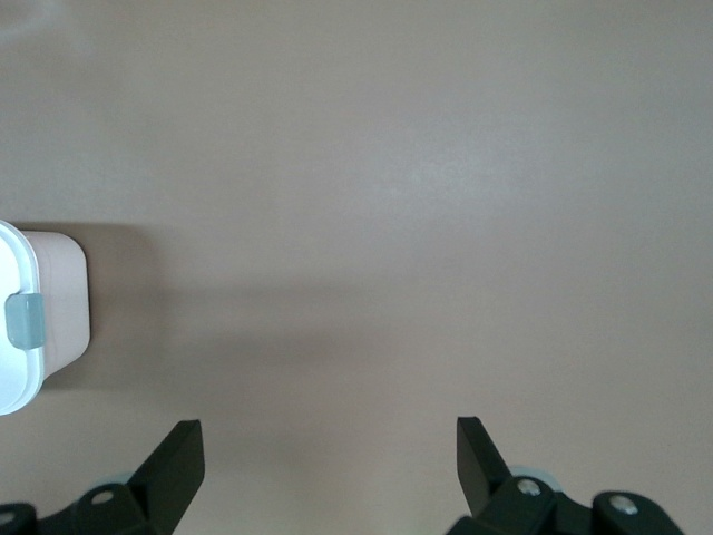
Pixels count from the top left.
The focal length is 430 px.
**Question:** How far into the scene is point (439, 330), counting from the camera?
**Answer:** 0.638 m

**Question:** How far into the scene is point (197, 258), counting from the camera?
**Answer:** 0.637 m

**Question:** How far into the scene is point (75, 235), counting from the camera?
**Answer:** 0.638 m

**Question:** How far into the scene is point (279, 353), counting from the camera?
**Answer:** 0.650 m

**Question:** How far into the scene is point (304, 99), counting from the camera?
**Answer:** 0.605 m

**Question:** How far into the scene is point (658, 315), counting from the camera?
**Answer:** 0.624 m

